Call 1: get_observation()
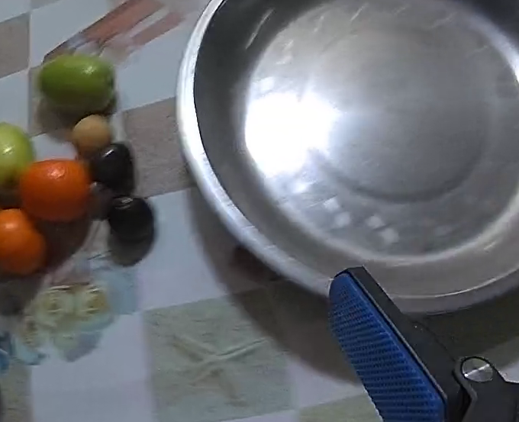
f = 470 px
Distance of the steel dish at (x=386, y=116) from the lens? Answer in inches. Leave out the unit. 10.1
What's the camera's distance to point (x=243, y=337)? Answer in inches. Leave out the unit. 8.8
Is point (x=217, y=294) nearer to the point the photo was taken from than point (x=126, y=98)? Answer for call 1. yes
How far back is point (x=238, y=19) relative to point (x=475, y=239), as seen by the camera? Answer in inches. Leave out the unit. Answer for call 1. 1.5
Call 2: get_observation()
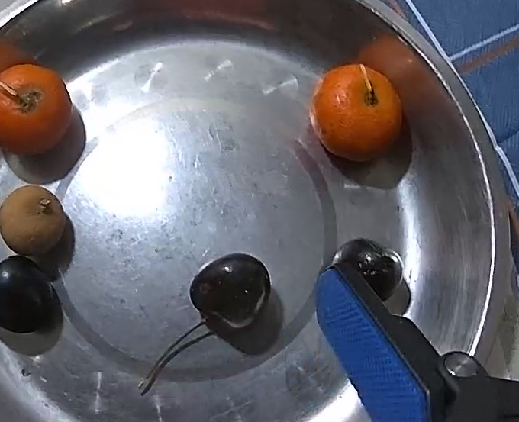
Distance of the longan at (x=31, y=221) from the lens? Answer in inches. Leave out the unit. 6.1
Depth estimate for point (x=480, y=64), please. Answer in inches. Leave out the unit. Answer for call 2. 8.5
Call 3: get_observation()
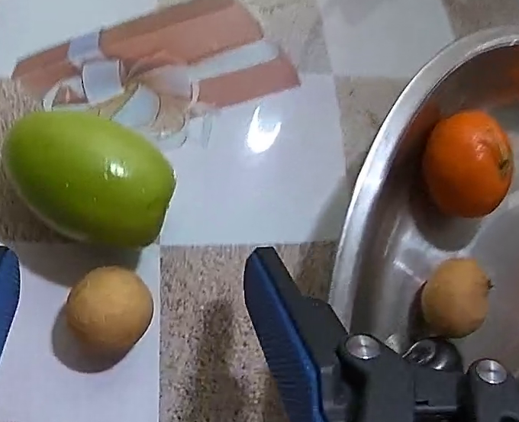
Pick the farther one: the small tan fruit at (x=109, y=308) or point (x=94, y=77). point (x=94, y=77)
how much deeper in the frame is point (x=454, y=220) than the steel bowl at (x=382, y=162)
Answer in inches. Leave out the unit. 1.6
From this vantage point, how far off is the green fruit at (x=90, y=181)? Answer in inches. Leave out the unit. 4.6
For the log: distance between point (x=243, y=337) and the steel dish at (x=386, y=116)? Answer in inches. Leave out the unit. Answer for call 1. 5.5
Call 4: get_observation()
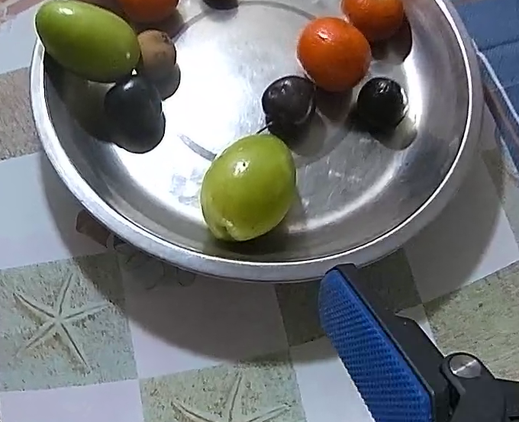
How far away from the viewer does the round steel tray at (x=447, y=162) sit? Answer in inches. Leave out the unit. 8.2
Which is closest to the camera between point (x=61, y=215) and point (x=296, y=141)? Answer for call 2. point (x=61, y=215)
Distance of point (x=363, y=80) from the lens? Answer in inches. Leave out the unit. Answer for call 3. 7.0
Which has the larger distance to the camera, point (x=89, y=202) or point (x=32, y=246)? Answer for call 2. point (x=89, y=202)
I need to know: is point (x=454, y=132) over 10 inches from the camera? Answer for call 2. no
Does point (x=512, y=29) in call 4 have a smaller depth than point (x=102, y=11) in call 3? no
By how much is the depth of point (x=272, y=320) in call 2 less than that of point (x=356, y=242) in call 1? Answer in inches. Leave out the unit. 2.3
